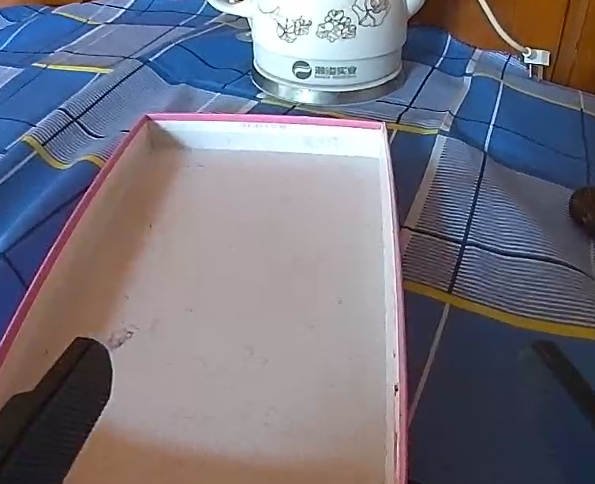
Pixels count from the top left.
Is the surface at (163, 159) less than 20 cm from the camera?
No

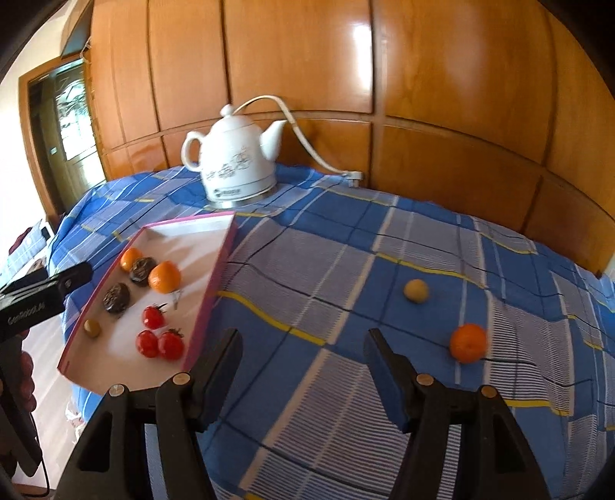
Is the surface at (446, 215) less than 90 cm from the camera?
Yes

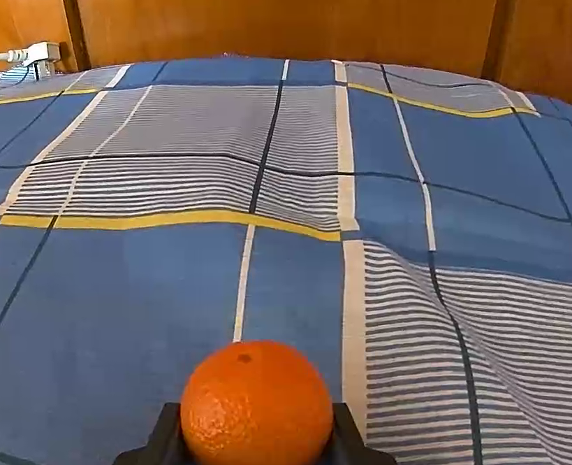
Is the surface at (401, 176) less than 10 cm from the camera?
No

